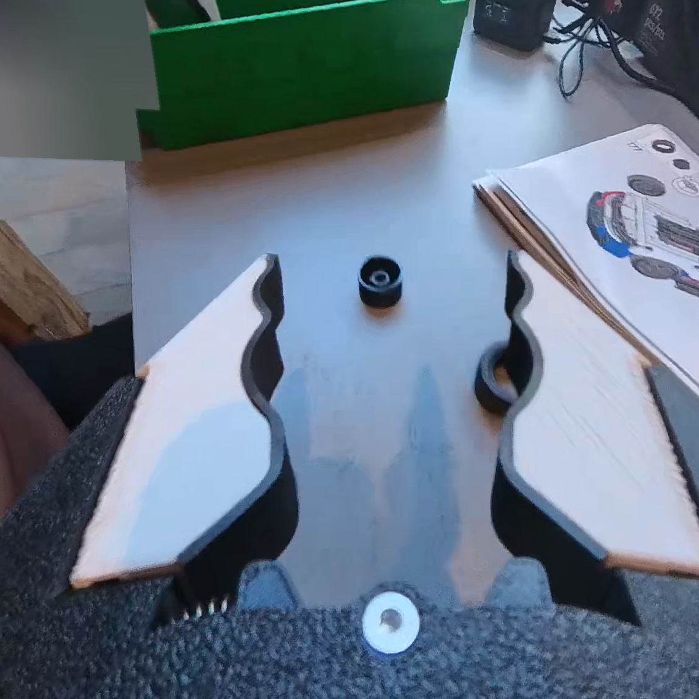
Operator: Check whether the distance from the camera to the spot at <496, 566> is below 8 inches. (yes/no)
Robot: No
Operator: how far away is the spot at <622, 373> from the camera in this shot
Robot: Around 88 millimeters.
